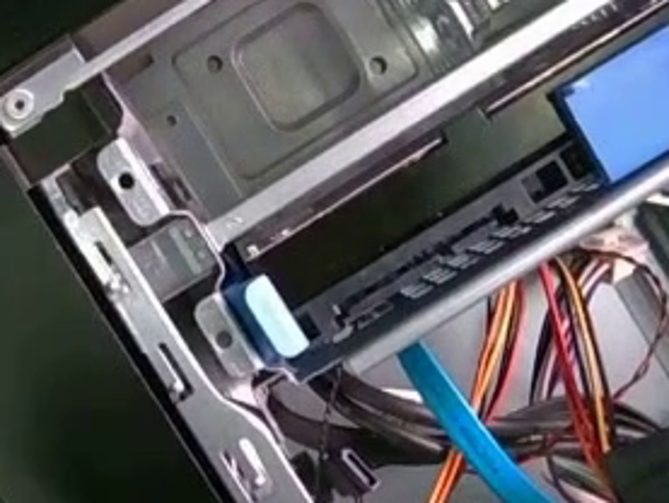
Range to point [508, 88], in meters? 0.196 m
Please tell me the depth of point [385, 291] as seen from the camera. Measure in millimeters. 194 mm
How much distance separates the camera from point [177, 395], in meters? 0.176 m
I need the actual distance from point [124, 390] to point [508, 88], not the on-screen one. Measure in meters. 0.095 m
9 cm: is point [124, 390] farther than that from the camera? yes
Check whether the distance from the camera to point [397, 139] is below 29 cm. yes
